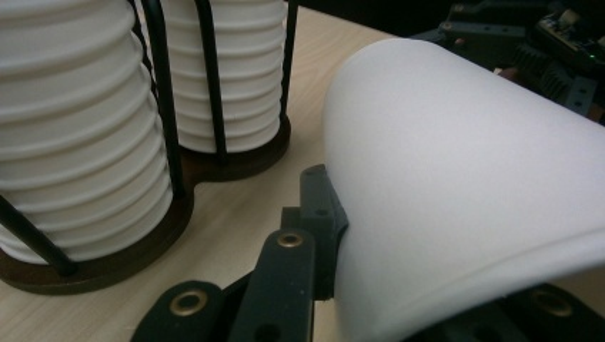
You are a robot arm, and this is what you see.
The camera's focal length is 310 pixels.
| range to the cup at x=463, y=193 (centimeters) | 6.0 |
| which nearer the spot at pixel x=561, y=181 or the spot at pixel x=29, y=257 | spot at pixel x=561, y=181 |
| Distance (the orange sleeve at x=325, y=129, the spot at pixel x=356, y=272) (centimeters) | not in the image |
